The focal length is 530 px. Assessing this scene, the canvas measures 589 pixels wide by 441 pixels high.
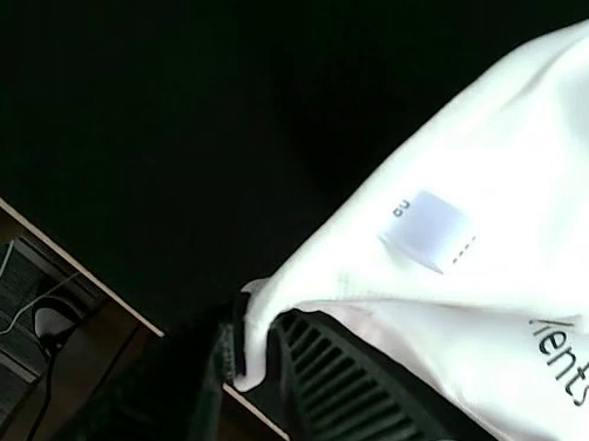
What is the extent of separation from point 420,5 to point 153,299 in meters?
0.153

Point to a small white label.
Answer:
[426,228]

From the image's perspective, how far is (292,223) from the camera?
0.207 meters

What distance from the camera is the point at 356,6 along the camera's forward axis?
176 mm

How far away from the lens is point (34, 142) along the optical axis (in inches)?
7.98

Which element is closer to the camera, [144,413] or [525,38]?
[144,413]

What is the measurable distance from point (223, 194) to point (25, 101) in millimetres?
77

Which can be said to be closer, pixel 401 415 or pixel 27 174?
pixel 401 415

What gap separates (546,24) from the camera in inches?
6.80

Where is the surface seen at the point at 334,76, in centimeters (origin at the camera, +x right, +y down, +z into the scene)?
(1.4, -4.9, 18.4)

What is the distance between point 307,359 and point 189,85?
0.120 m

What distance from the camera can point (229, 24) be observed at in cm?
18.2

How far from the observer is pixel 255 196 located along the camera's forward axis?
0.667 ft

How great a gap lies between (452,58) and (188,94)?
3.61 inches

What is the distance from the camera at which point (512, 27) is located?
0.174 m

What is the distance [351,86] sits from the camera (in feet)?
0.608

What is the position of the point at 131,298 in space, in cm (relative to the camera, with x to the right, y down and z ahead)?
(-6.9, 3.3, 22.7)
